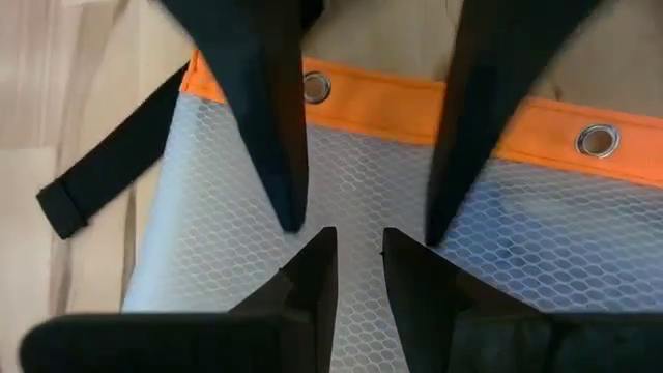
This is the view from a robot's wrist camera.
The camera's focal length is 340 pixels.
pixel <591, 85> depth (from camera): 134 millimetres
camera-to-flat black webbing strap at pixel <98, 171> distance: 159 millimetres
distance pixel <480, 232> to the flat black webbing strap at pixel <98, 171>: 173 millimetres
